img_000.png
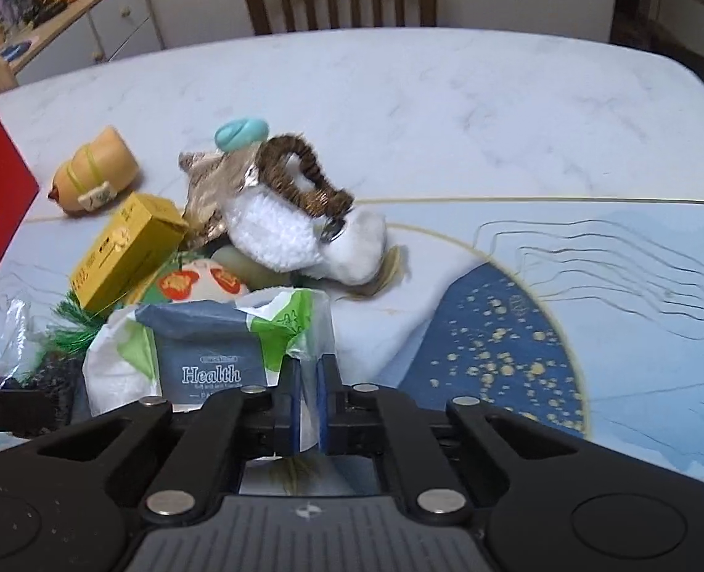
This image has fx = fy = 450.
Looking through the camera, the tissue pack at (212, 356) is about 13.6cm away.
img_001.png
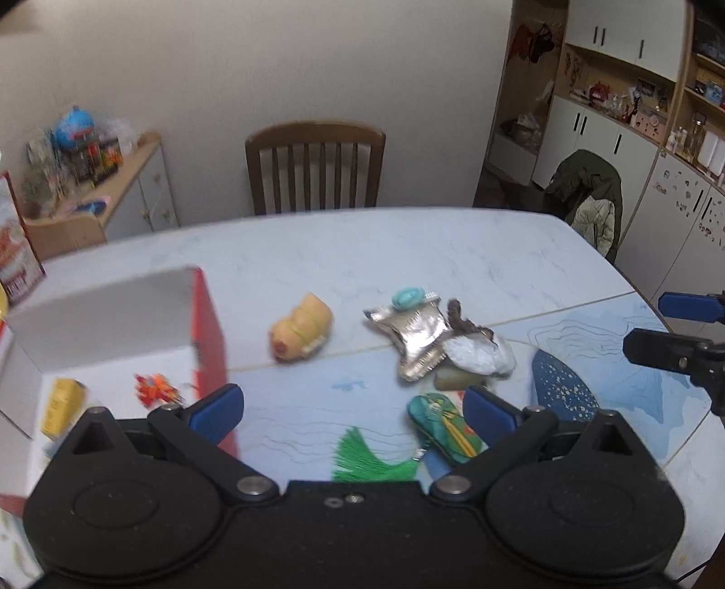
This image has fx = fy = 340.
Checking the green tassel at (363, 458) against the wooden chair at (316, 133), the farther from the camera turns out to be the wooden chair.
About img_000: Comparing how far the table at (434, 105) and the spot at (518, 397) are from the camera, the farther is the table at (434, 105).
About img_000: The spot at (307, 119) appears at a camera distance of 37.5cm.
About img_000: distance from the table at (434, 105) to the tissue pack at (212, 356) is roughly 32.3cm
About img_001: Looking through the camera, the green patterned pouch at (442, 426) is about 28.3cm away.
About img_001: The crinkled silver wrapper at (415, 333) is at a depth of 36.2cm.
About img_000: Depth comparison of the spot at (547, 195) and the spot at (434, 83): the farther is the spot at (434, 83).
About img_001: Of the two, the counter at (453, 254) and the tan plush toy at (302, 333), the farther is the counter.
